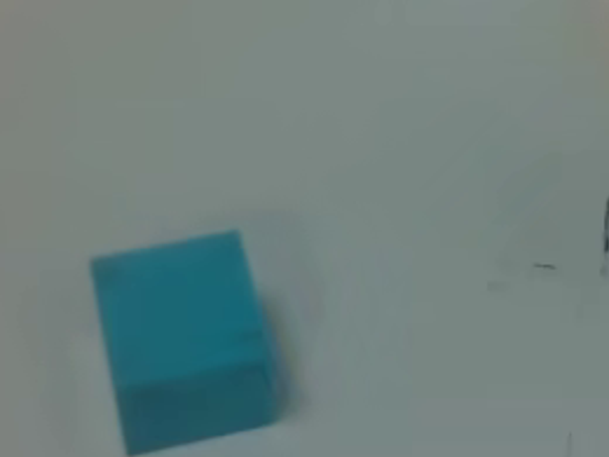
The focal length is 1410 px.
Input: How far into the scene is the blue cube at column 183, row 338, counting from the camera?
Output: 36.4 cm or so.
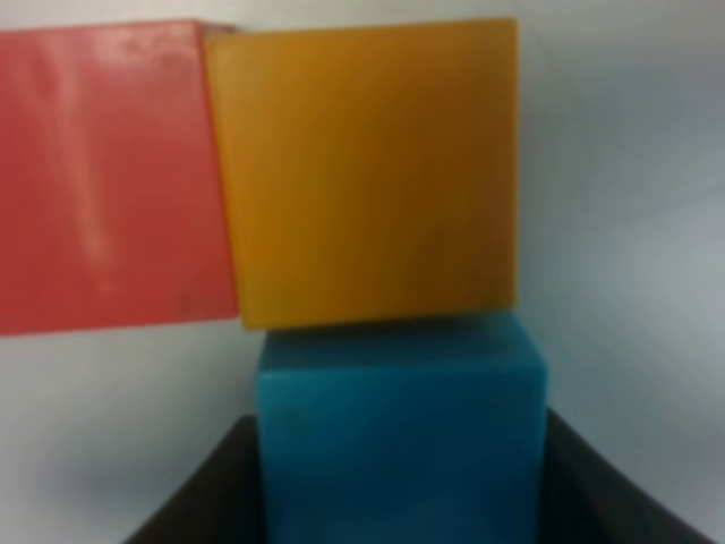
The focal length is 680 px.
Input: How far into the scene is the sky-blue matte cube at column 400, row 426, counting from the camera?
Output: 9.7 cm or so.
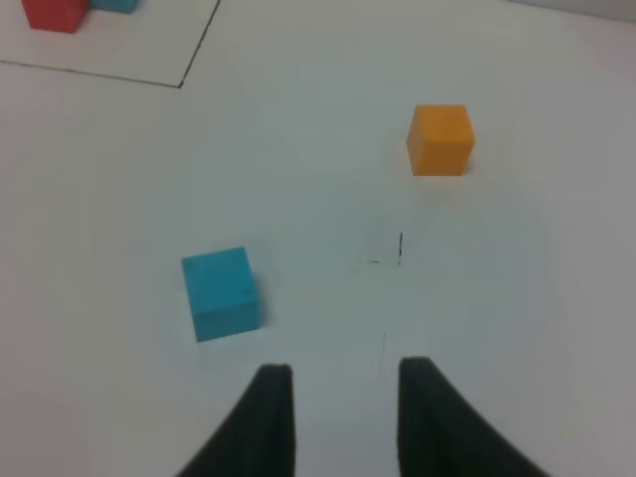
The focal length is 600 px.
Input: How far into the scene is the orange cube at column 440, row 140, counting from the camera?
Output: 45.0 cm or so.
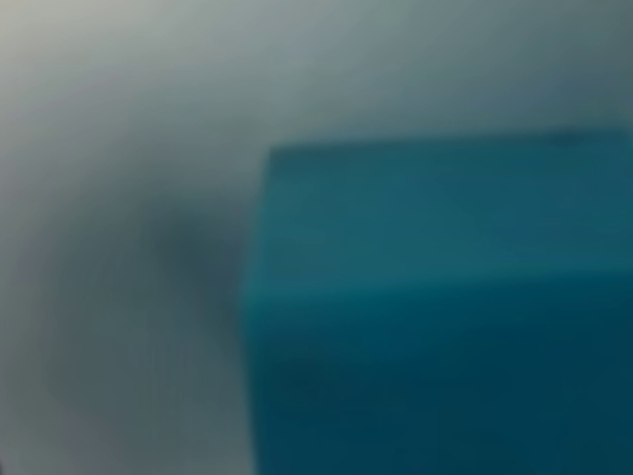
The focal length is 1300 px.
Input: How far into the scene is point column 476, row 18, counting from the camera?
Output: 13.6 cm or so.
